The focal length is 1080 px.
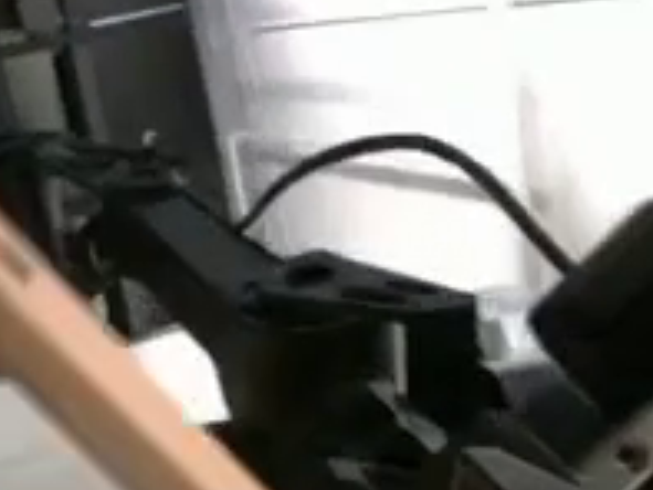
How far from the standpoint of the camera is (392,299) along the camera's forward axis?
0.333 metres

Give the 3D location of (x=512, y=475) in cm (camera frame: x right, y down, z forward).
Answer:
(1.7, 2.1, 10.2)

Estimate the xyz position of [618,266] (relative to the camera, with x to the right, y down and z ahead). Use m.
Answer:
(0.055, 0.005, 0.220)

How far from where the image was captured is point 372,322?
0.319m

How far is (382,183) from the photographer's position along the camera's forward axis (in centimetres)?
405.8

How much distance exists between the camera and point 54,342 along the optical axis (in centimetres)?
12.4

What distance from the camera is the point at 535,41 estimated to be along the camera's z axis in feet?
10.333

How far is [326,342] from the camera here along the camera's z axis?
0.314 metres

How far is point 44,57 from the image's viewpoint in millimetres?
4537

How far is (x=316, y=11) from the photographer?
4.178 metres

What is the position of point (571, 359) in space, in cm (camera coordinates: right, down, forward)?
(4.8, 2.3, 22.5)

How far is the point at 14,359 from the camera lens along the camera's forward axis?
12.4cm
